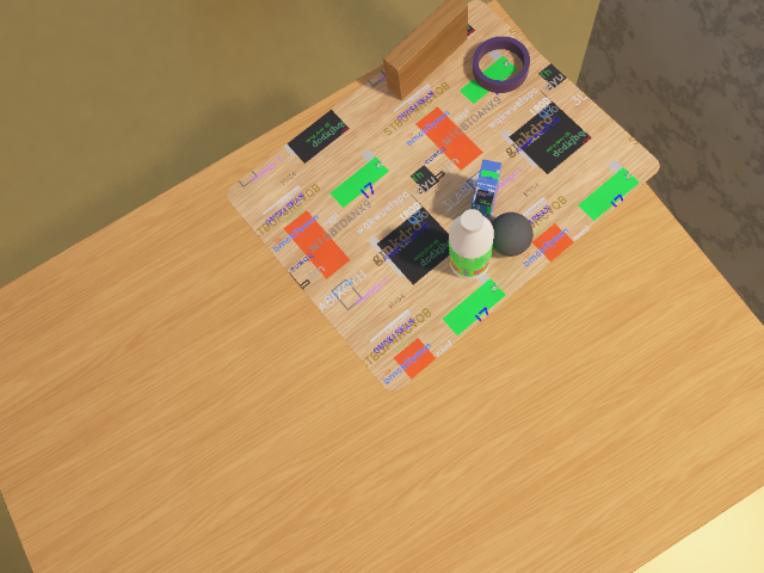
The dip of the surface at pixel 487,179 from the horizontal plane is 0 degrees.
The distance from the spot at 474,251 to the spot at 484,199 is 9.6 centimeters.
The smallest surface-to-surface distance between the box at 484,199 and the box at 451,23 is 20.3 centimeters.
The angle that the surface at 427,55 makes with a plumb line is 0 degrees.
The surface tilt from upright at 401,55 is 89 degrees.
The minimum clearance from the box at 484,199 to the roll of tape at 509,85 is 16.8 centimeters.
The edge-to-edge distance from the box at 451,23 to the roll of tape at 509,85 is 3.4 centimeters.
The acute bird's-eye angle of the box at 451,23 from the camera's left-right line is 45 degrees.
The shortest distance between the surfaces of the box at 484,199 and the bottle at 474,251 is 2.5 centimeters.
